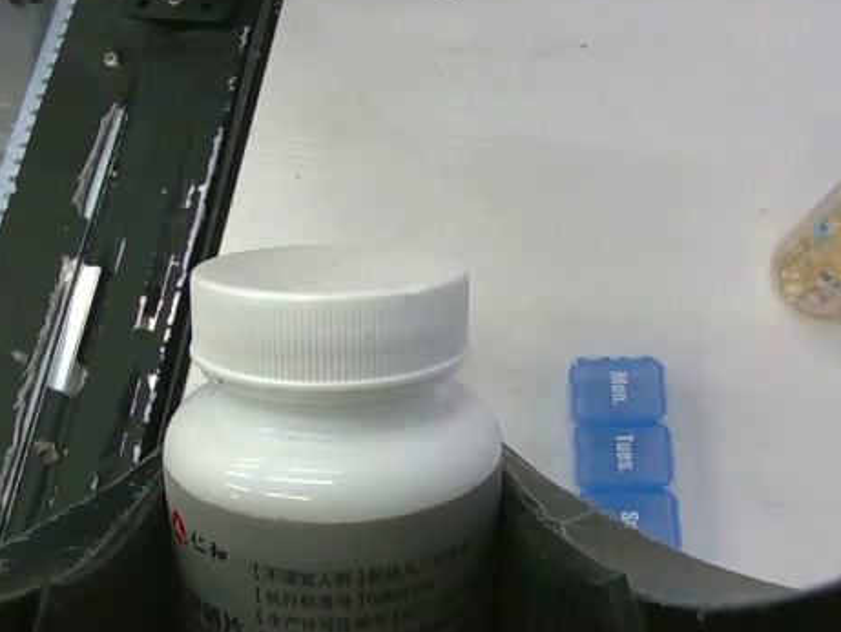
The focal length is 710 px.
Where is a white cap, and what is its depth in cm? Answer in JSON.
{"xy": [312, 316], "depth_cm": 8.1}
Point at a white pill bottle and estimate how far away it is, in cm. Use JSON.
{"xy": [332, 463], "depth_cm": 8.4}
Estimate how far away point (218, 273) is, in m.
0.093
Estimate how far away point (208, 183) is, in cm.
38.8
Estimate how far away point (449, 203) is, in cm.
36.7
